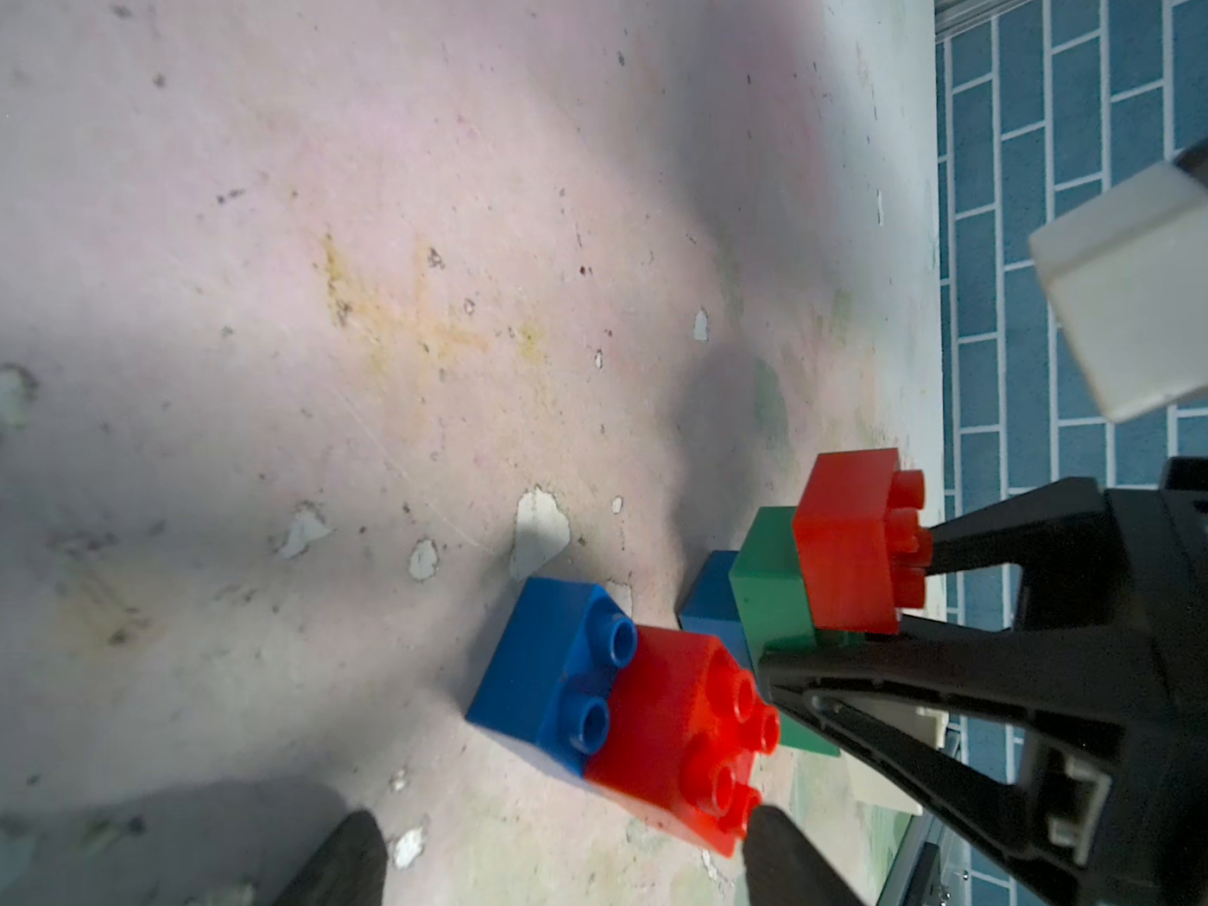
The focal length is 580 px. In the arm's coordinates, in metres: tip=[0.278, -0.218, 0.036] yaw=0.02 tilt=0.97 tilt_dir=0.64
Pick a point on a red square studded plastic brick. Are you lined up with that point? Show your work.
Red square studded plastic brick: pixel (676, 729)
Going straight down, the gripper lands at: (468, 774)
Error right in the picture ≈ 0.020 m
Error up in the picture ≈ 0.011 m
Picture right, in the arm's axes = (cos(yaw), sin(yaw)) = (cos(0.02), sin(0.02)) = (1.000, 0.020)
Picture up, in the arm's axes = (-sin(yaw), cos(yaw)) = (-0.020, 1.000)
Move = error right * picture right + error up * picture up = 0.020 * (1.000, 0.020) + 0.011 * (-0.020, 1.000) = (0.020, 0.011) m
Target = tip + move = (0.278, -0.218) + (0.020, 0.011) = (0.298, -0.207) m
Length of the move = sqrt(0.020^2 + 0.011^2) = 0.023 m
Lined up (within 0.02 m)? 0.023 >= 0.02, so no
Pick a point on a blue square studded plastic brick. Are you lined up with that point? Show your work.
Blue square studded plastic brick: pixel (546, 667)
Going straight down, the gripper lands at: (468, 774)
Error right in the picture ≈ 0.006 m
Error up in the picture ≈ 0.020 m
Picture right, in the arm's axes = (cos(yaw), sin(yaw)) = (cos(0.02), sin(0.02)) = (1.000, 0.020)
Picture up, in the arm's axes = (-sin(yaw), cos(yaw)) = (-0.020, 1.000)
Move = error right * picture right + error up * picture up = 0.006 * (1.000, 0.020) + 0.020 * (-0.020, 1.000) = (0.006, 0.020) m
Target = tip + move = (0.278, -0.218) + (0.006, 0.020) = (0.284, -0.198) m
Length of the move = sqrt(0.006^2 + 0.020^2) = 0.021 m
Lined up (within 0.02 m)? 0.021 >= 0.02, so no
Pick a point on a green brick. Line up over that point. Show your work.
Green brick: pixel (761, 560)
Going straight down, the gripper lands at: (468, 774)
Error right in the picture ≈ 0.081 m
Error up in the picture ≈ 0.033 m
Picture right, in the arm's axes = (cos(yaw), sin(yaw)) = (cos(0.02), sin(0.02)) = (1.000, 0.020)
Picture up, in the arm's axes = (-sin(yaw), cos(yaw)) = (-0.020, 1.000)
Move = error right * picture right + error up * picture up = 0.081 * (1.000, 0.020) + 0.033 * (-0.020, 1.000) = (0.080, 0.035) m
Target = tip + move = (0.278, -0.218) + (0.080, 0.035) = (0.358, -0.183) m
Length of the move = sqrt(0.080^2 + 0.035^2) = 0.087 m
Already lined up (within 0.02 m)? 0.087 >= 0.02, so no
